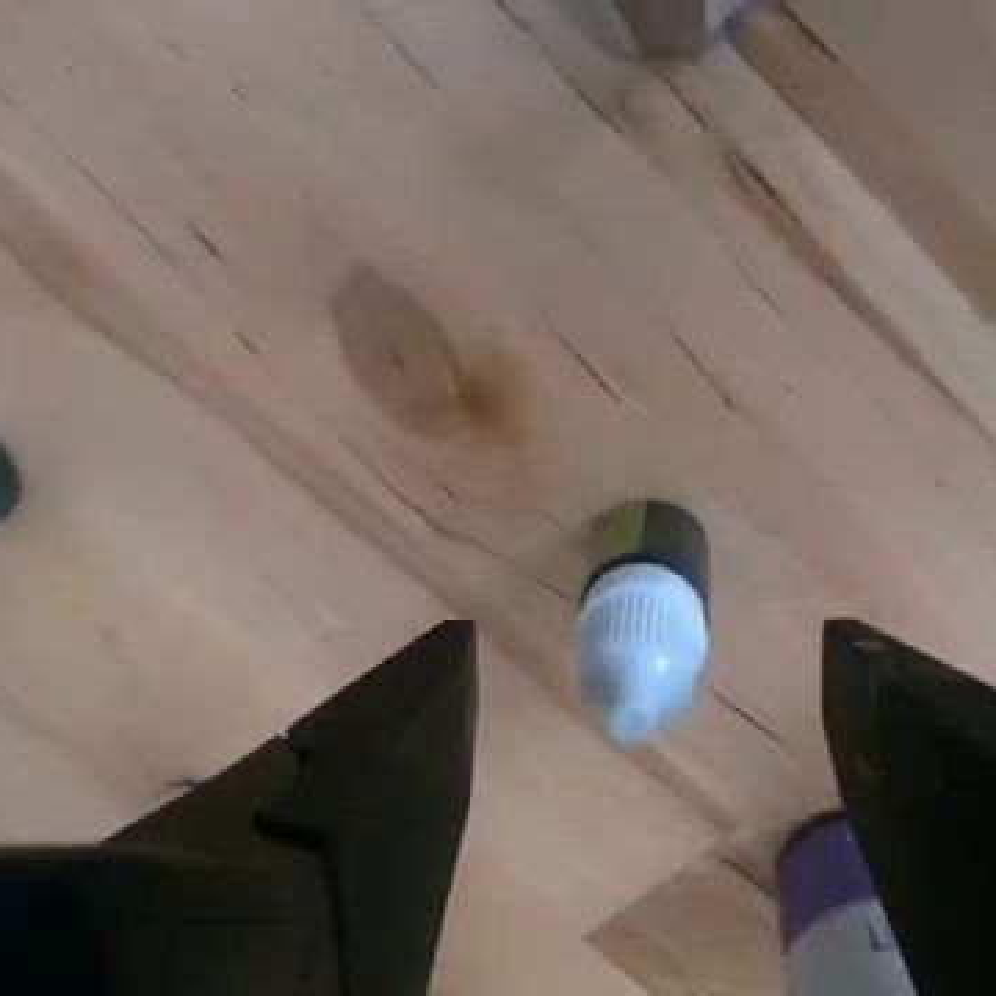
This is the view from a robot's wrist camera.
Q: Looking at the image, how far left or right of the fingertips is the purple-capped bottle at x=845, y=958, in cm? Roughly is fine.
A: right 3 cm
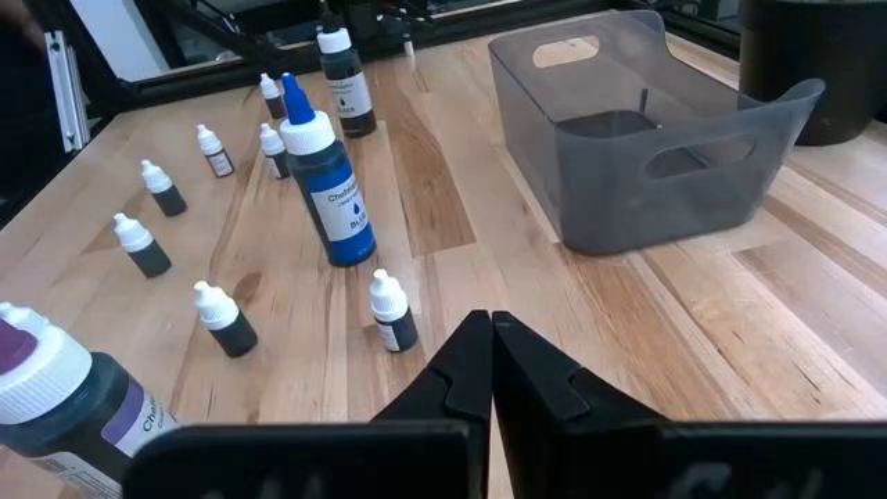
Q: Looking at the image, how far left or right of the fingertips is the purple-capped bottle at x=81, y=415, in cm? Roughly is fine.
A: left 13 cm
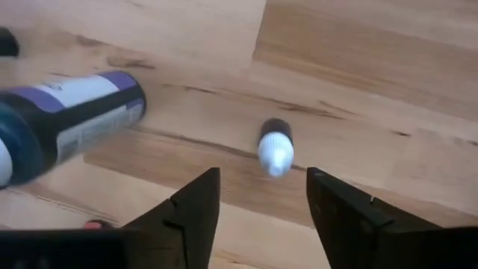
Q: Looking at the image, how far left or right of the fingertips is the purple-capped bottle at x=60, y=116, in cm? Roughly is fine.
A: left 8 cm
